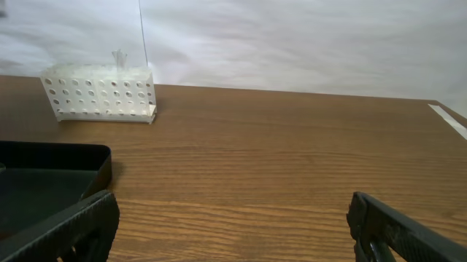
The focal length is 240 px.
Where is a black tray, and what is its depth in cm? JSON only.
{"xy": [54, 173], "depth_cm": 33.4}
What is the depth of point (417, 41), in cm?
56.2
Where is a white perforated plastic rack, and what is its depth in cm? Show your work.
Position in the image: (101, 93)
Endpoints: (45, 90), (154, 93)
Size in the image = sqrt((154 - 45)**2 + (93 - 90)**2) = 109 px
True size ~ 19.5 cm
Depth = focal length * true size / size in the image = 240 * 19.5 / 109 = 42.9 cm
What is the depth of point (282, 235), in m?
0.277
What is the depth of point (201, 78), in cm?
61.8
